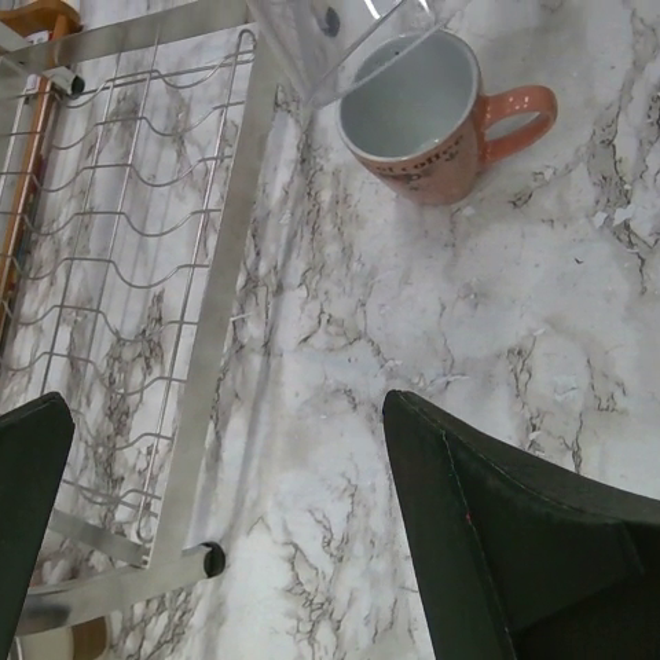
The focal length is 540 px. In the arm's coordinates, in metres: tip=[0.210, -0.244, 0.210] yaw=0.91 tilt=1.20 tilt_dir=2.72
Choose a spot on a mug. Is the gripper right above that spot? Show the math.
Mug: pixel (414, 124)
Spot straight below the gripper: (414, 443)
Offset right in the image ≈ 0.034 m
Offset up in the image ≈ 0.147 m
Image right, in the arm's axes = (cos(yaw), sin(yaw)) = (cos(0.91), sin(0.91)) = (0.614, 0.790)
Image up, in the arm's axes = (-sin(yaw), cos(yaw)) = (-0.790, 0.614)
Move = offset right × image right + offset up × image up = 0.034 × (0.614, 0.790) + 0.147 × (-0.790, 0.614) = (-0.095, 0.117) m
Target = tip + move = (0.210, -0.244) + (-0.095, 0.117) = (0.115, -0.127) m
Length of the move = √((-0.095)² + 0.117²) = 0.151 m
Lined up (within 0.02 m)? 0.151 ≥ 0.02, so no
